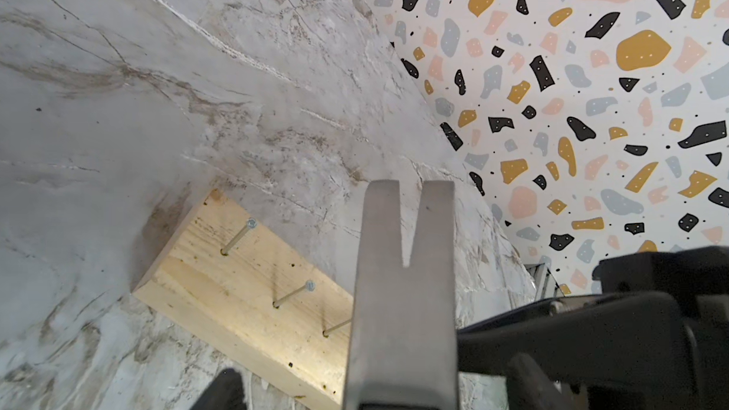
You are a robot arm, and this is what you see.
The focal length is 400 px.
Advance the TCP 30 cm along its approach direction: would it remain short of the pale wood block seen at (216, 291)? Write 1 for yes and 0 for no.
0
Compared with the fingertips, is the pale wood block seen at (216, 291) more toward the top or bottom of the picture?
Top
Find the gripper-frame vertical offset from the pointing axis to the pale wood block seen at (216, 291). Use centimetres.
Down: 10.3 cm
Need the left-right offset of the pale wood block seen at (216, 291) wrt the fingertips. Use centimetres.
Left: 9.5 cm
